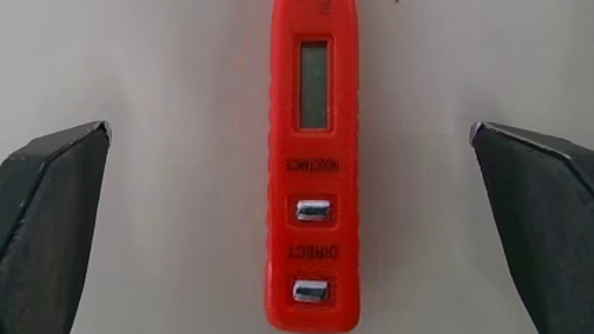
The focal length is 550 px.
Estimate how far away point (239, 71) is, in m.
0.114
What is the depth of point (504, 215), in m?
0.090
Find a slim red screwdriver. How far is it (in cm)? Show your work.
Position in the image: (315, 86)
Edges: (272, 57), (358, 57)
Apparent span = 358 − 272 = 86 px
True span ≈ 1.6 cm
Depth = focal length × true span / apparent span = 550 × 1.6 / 86 = 10.2 cm
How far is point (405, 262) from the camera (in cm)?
10.5
